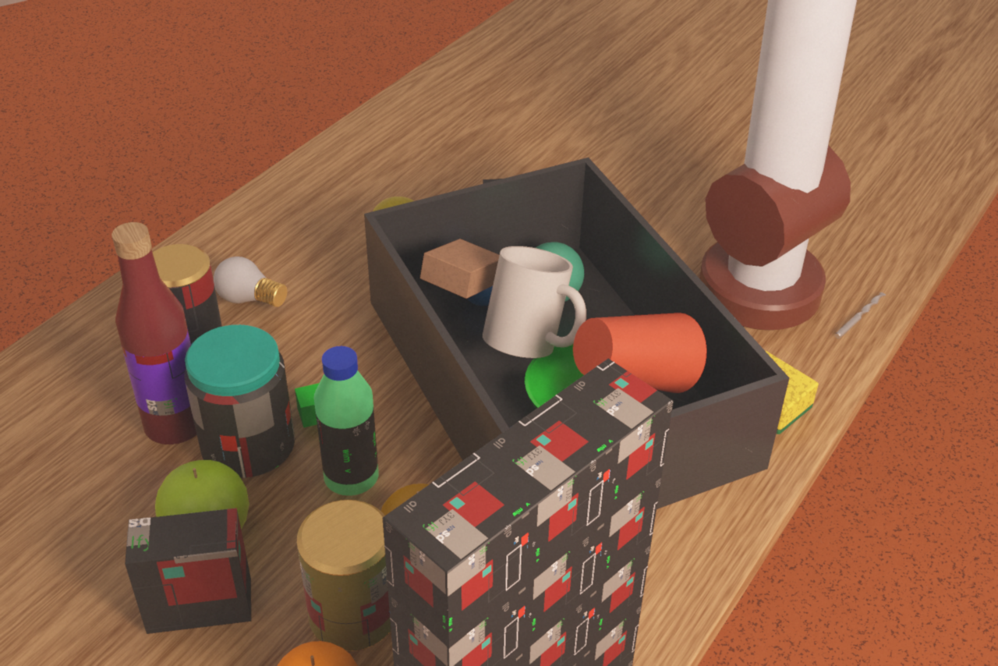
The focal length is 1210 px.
How far is the bottle at x=345, y=424 from where the picture was taken?
105.6 centimetres

How far away from the viewer does the box at x=189, y=570 sit?
95.8 centimetres

At what distance from the camera does pixel x=689, y=299 appear?
118.4 centimetres

Determine whether pixel x=117, y=24 is positioned farther from the camera than the cup at x=645, y=348.
Yes

Find the depth of the jar at x=240, y=399.
106.2 centimetres

From the camera, how far is pixel x=525, y=136?
157.4 centimetres

depth from camera for pixel x=644, y=392
78.6 centimetres

What distance is pixel x=545, y=383 from the camera at?
120.8 centimetres

